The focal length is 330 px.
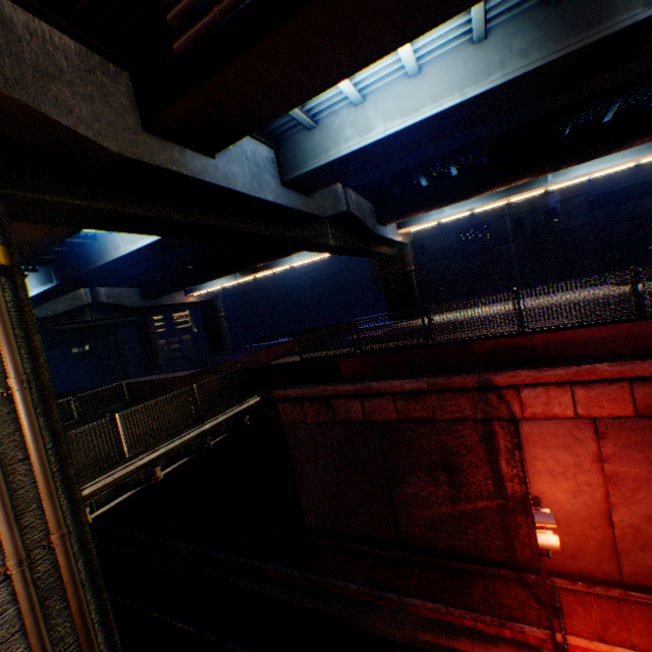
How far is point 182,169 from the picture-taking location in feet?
26.8

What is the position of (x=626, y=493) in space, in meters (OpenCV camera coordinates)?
(7.74, 4.32, 8.41)

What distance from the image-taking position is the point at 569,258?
34562 millimetres

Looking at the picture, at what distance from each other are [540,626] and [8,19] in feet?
55.7

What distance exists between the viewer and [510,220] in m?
36.7

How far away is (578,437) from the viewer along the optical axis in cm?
869

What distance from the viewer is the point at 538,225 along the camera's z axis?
37.0 metres

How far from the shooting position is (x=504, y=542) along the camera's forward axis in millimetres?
9945

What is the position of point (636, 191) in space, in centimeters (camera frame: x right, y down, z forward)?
(3030, -1319, 3184)

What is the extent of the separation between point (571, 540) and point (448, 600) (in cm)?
386

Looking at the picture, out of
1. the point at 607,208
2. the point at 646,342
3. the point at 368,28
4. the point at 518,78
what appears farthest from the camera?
the point at 607,208

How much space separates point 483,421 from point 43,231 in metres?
16.4

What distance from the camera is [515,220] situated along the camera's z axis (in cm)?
3766

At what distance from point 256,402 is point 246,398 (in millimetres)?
1030

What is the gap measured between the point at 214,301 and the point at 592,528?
4224 cm

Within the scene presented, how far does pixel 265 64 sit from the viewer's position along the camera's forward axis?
6312 millimetres

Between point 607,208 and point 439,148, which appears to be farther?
point 607,208

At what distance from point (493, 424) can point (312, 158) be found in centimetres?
1046

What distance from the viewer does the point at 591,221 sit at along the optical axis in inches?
1307

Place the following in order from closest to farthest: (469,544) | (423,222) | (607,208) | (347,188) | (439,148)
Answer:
(469,544), (439,148), (347,188), (423,222), (607,208)

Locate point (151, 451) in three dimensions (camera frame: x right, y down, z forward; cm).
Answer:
(-492, 354, 917)

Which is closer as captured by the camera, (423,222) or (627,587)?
(627,587)

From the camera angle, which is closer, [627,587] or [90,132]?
[90,132]
